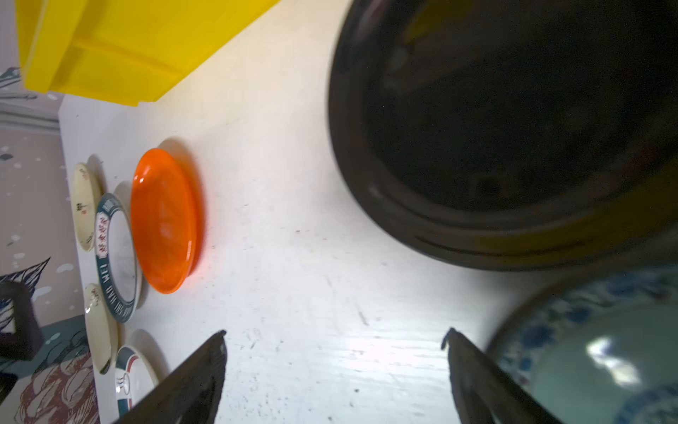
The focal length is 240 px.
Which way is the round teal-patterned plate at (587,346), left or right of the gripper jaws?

right

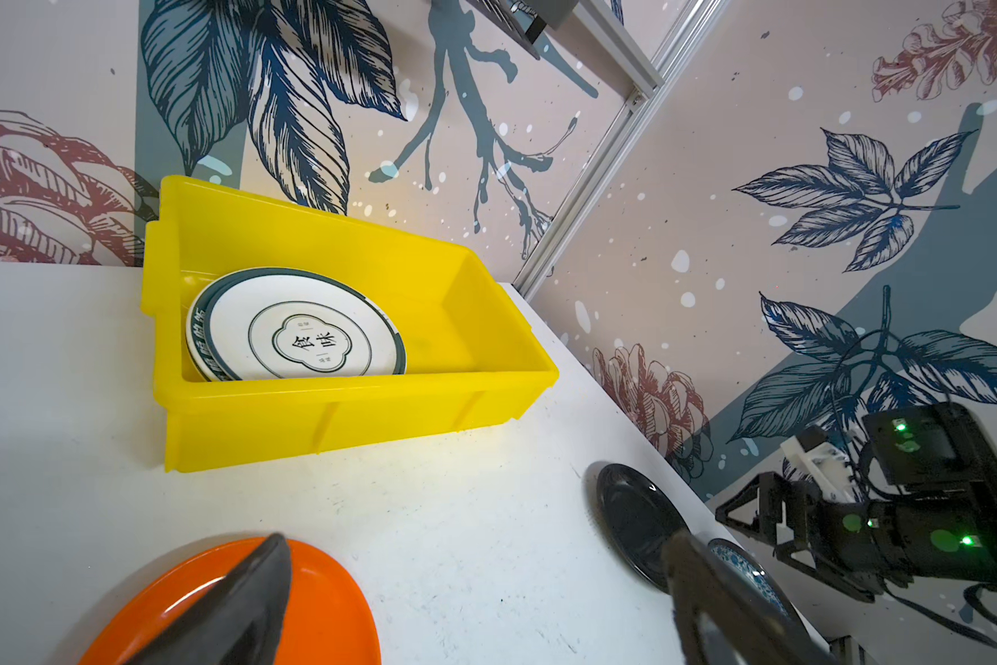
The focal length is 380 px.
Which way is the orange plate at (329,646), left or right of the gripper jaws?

left

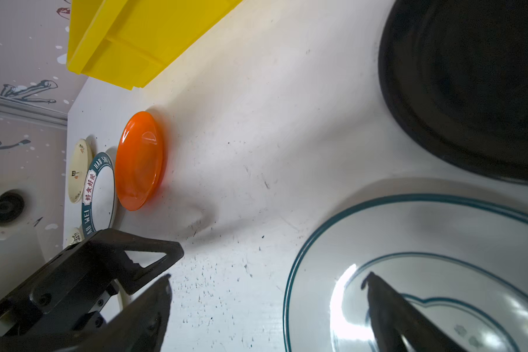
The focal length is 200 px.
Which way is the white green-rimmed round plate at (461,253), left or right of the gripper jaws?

right

